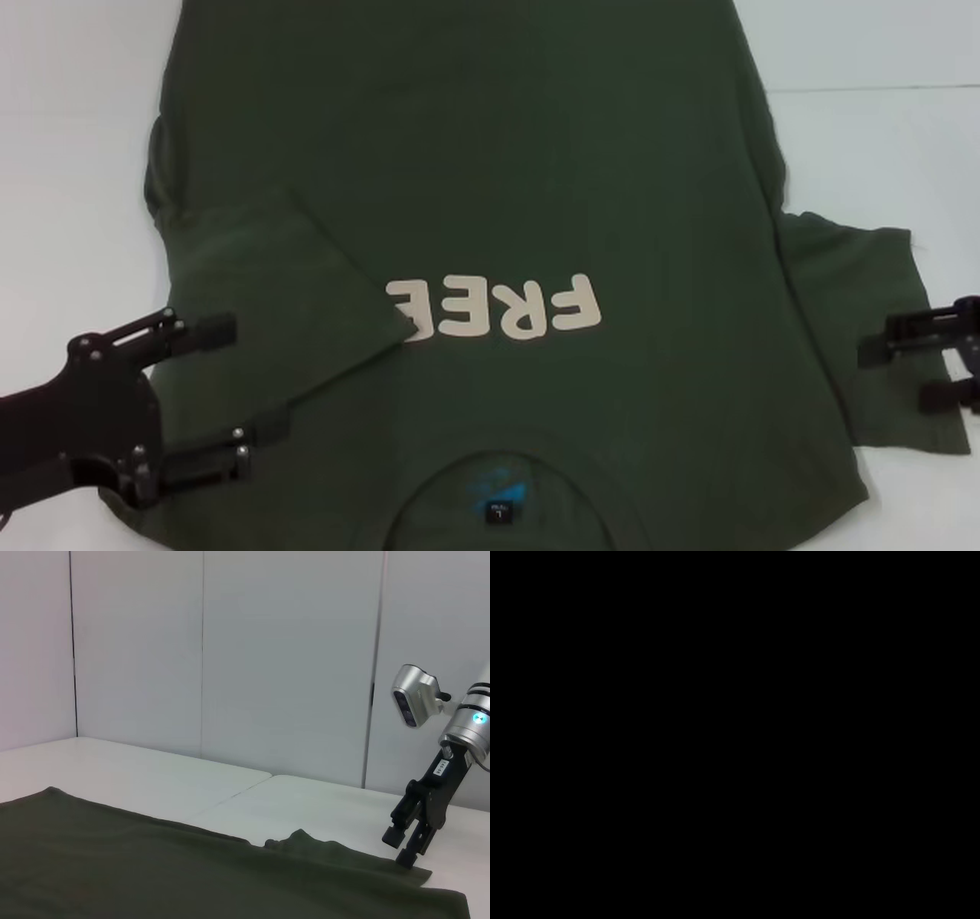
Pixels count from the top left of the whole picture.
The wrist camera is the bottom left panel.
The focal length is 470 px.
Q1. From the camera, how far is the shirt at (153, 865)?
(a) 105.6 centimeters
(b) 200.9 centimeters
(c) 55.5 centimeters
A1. c

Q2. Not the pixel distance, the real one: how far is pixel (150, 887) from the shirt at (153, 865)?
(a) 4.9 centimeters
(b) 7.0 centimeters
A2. a

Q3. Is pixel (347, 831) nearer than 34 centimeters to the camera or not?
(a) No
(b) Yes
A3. a

